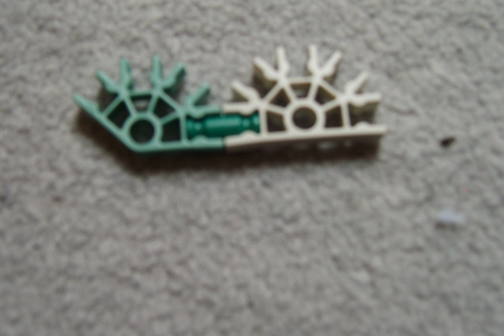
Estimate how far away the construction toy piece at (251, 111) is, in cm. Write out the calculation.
Edges: (89, 115), (379, 94)
Real size ≈ 7.0 cm
Size in the image = sqrt((379 - 89)^2 + (115 - 94)^2) = 291 px
Focal length ≈ 600 px
Distance = focal length * real size / size in the image = 600 * 7.0 / 291 = 14.4 cm
